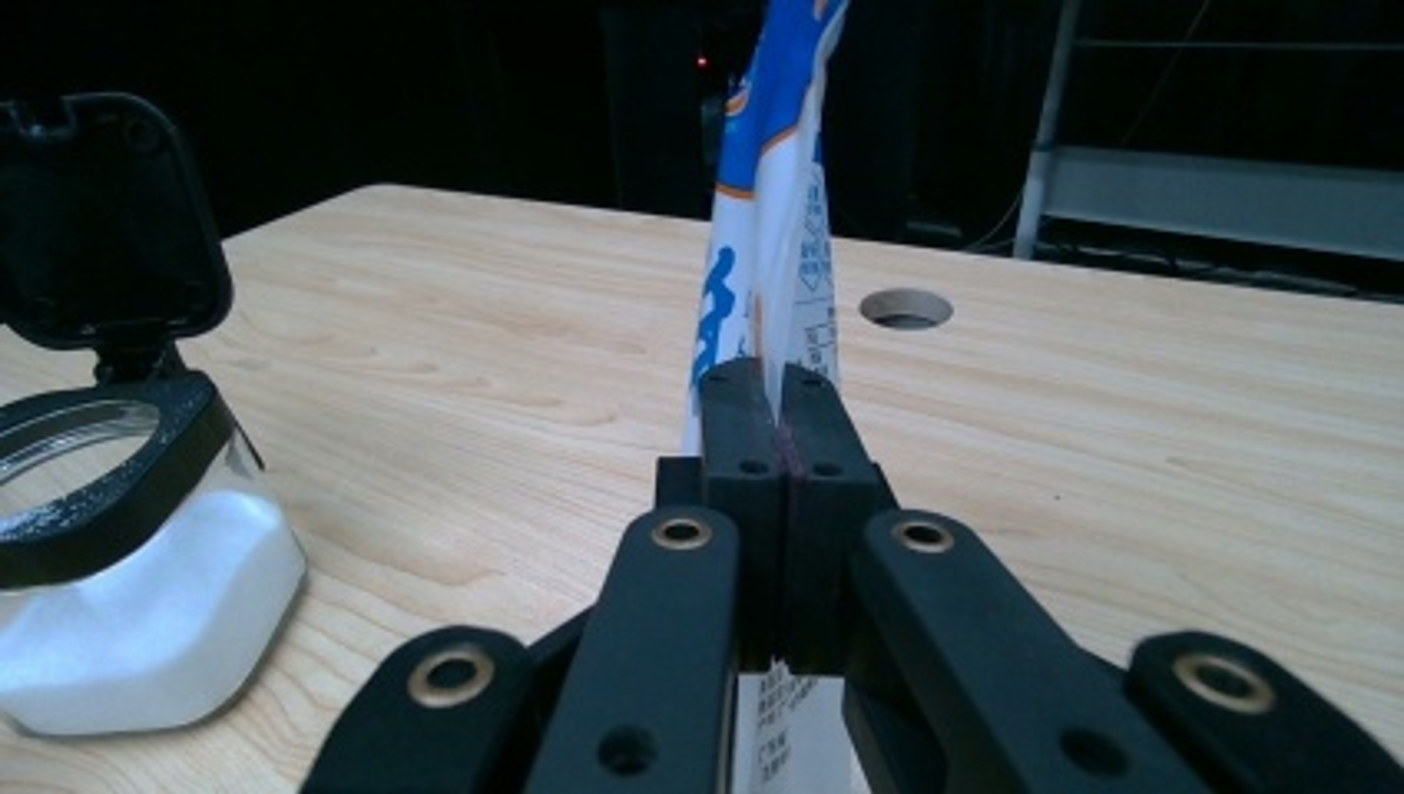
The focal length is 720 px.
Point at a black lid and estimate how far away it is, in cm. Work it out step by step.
Location: (114, 272)
Opposite edges: (115, 94), (115, 345)
Size in pixels = 345 - 94 = 251 px
True size: about 7.7 cm
Distance from the camera = focal length * true size / size in pixels = 720 * 7.7 / 251 = 22.1 cm
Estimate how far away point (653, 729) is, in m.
0.050
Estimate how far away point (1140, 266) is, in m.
1.434
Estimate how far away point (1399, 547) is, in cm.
23.3
